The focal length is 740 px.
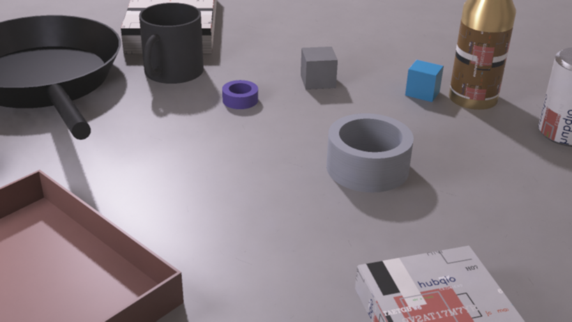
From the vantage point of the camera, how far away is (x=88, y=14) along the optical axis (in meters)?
1.282

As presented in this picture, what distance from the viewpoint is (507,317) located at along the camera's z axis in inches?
26.11

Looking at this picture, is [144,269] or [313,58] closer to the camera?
[144,269]

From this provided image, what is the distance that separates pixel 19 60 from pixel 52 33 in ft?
0.240

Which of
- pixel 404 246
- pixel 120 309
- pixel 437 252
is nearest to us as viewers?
pixel 120 309

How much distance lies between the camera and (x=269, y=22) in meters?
1.271

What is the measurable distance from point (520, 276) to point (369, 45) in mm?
552

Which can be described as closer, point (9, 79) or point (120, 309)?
point (120, 309)

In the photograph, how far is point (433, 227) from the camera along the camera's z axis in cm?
81.5

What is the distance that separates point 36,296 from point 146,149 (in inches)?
10.78

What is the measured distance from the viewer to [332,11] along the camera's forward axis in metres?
1.314

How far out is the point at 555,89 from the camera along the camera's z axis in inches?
36.85

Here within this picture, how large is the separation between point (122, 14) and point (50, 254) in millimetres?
632

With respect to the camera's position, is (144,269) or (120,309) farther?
(144,269)

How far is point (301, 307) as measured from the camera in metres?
0.710

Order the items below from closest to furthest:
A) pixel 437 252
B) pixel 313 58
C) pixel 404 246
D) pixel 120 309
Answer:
pixel 120 309 → pixel 437 252 → pixel 404 246 → pixel 313 58

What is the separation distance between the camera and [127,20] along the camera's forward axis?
115.6 centimetres

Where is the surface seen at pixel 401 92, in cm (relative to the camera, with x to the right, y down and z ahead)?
(16.8, -9.9, 107.2)

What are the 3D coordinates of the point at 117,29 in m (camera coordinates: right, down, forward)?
(-0.280, -0.218, 1.232)

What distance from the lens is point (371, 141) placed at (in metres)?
0.932

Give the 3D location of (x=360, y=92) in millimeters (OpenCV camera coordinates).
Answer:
(107, -98, 1068)

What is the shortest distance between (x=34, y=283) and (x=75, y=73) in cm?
44.5

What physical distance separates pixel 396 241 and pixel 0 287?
0.405 m
